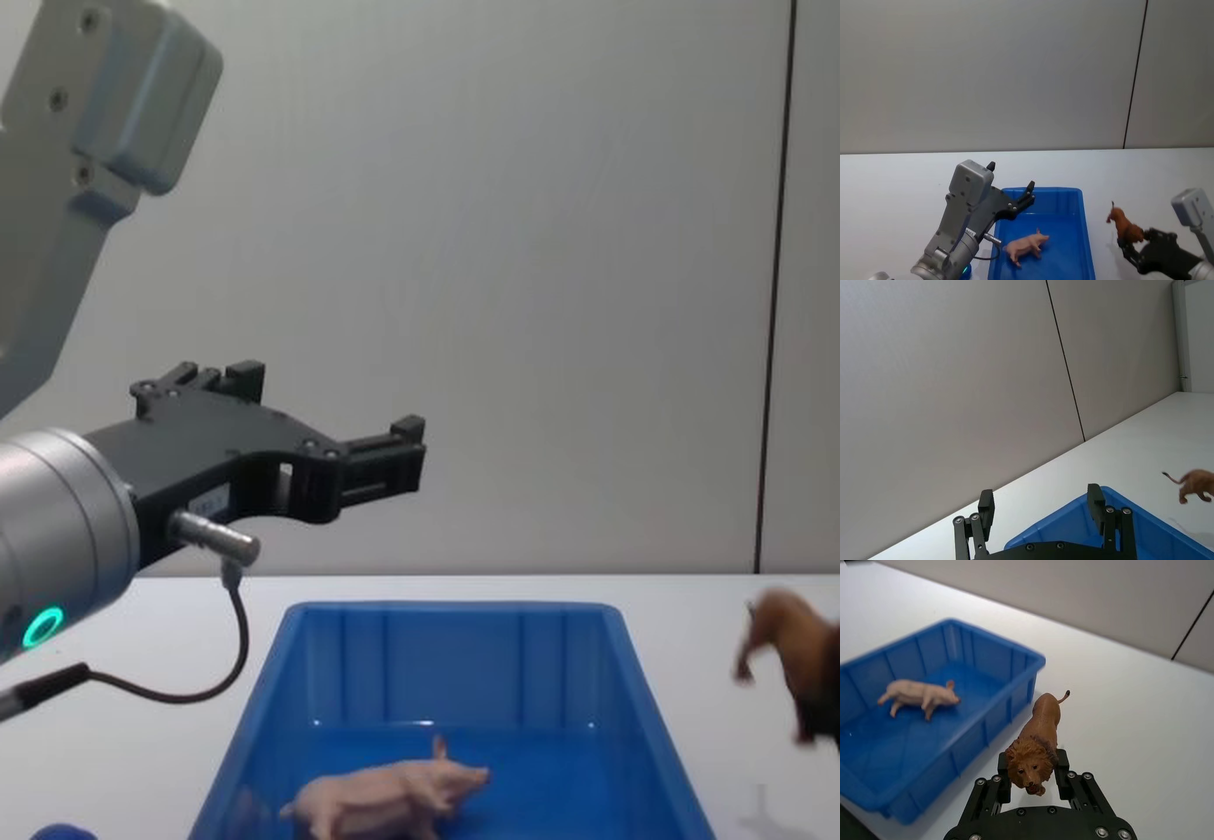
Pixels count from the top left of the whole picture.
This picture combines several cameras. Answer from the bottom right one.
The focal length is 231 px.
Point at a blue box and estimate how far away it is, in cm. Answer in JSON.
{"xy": [997, 639], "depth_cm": 33.0}
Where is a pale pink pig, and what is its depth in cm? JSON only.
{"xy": [919, 693], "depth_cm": 29.0}
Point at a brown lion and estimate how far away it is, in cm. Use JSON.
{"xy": [1036, 735], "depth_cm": 15.7}
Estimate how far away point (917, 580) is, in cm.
65.8
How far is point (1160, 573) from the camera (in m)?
0.396
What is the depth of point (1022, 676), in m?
0.273
